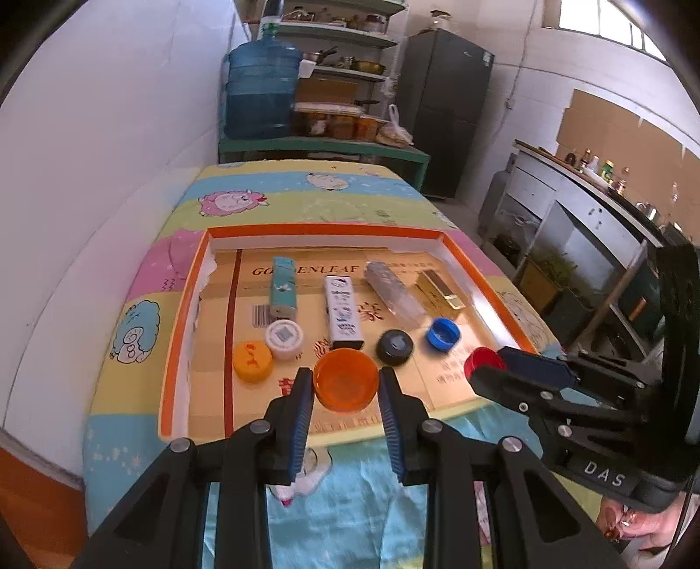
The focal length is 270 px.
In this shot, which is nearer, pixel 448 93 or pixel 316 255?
pixel 316 255

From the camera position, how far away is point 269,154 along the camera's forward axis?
39.72 inches

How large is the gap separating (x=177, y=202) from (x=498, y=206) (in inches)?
60.23

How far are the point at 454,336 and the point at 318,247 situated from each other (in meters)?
0.18

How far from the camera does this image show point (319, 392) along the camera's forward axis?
0.383ft

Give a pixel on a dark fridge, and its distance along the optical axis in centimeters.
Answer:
[442,110], 151.0 centimeters

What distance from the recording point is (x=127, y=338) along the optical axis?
179 millimetres

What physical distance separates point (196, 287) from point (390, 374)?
0.633 ft

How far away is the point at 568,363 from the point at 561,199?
4.114 feet

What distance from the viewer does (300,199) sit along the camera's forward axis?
424 millimetres

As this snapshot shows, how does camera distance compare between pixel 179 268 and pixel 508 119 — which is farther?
pixel 508 119

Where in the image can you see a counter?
[582, 206]

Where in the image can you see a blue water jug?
(260, 90)

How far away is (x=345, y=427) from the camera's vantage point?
0.17 metres

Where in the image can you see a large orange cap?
[346,379]

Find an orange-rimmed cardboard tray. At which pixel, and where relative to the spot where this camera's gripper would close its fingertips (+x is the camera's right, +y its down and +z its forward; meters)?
[324,230], offset (-0.025, -0.121, 0.170)

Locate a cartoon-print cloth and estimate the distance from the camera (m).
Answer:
(271, 201), 0.405 m

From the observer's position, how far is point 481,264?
1.199 ft

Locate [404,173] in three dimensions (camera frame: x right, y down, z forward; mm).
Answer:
(452, -1031, 1889)

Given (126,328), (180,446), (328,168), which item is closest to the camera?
(180,446)

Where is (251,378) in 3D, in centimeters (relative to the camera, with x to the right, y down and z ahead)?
(-6.7, 5.1, 17.5)

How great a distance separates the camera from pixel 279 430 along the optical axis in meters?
0.08

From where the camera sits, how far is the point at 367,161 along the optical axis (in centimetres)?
187.1
